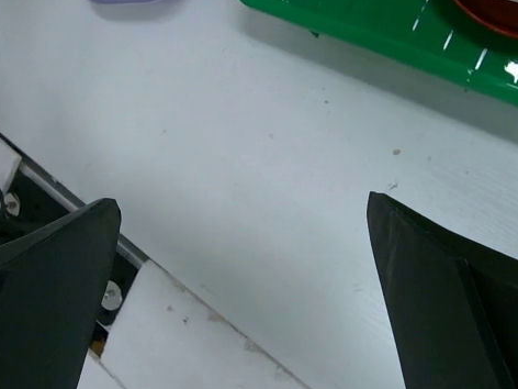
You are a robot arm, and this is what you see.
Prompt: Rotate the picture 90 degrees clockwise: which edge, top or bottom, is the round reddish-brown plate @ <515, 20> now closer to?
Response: bottom

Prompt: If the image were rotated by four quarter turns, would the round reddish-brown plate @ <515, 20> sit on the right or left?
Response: right

